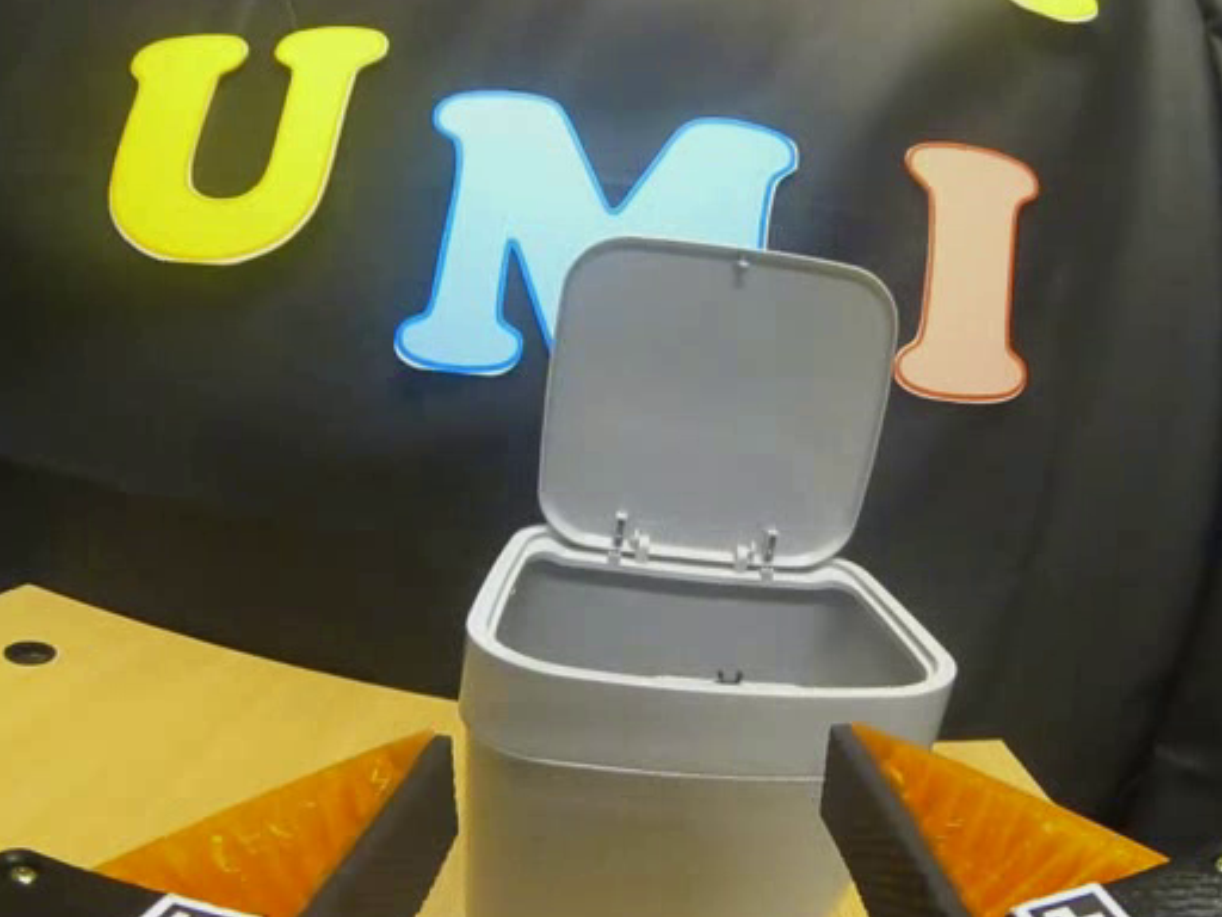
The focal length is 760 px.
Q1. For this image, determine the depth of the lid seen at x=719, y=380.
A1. 417 millimeters.

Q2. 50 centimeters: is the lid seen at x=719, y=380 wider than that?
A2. No.

